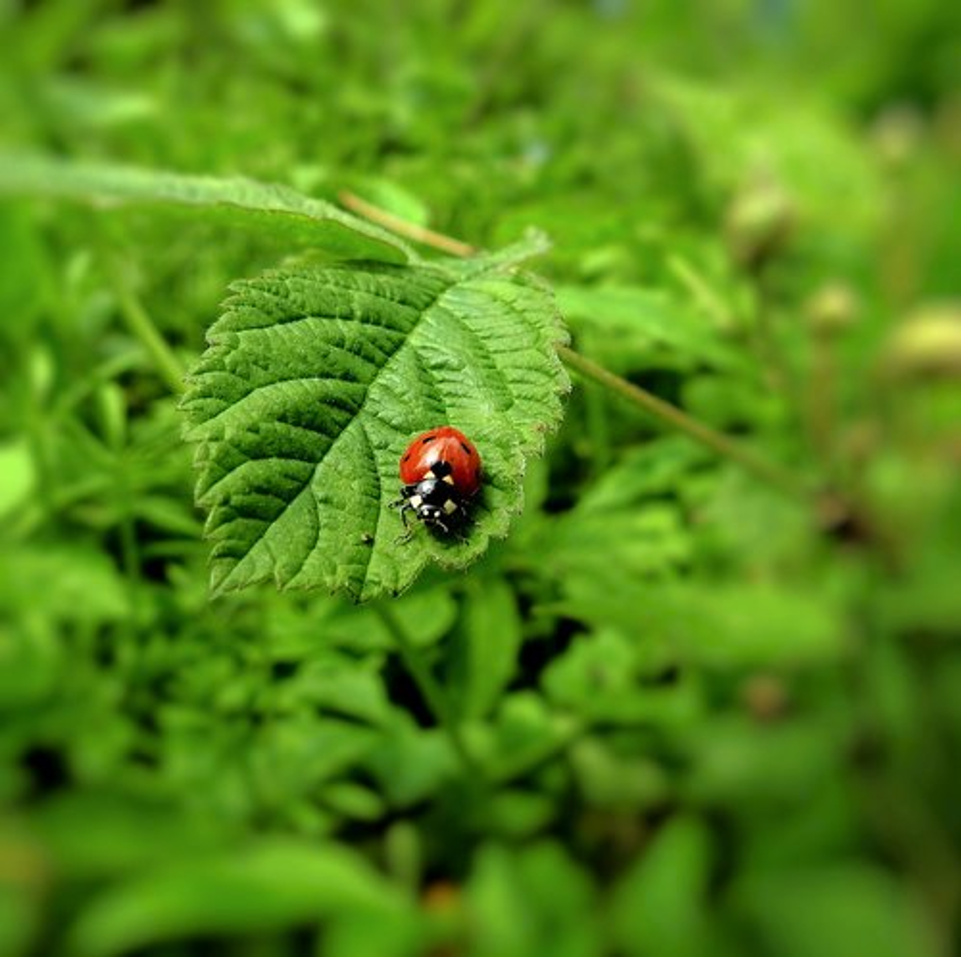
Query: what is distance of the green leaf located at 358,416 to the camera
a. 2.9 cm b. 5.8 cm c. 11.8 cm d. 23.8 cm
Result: c
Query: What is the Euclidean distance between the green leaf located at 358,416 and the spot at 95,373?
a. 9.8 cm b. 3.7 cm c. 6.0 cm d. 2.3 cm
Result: c
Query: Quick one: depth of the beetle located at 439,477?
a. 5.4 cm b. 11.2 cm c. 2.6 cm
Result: b
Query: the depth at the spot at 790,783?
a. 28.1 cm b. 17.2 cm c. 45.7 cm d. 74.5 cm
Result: b
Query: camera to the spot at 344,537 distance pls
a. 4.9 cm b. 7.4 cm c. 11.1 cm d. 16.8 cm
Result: c
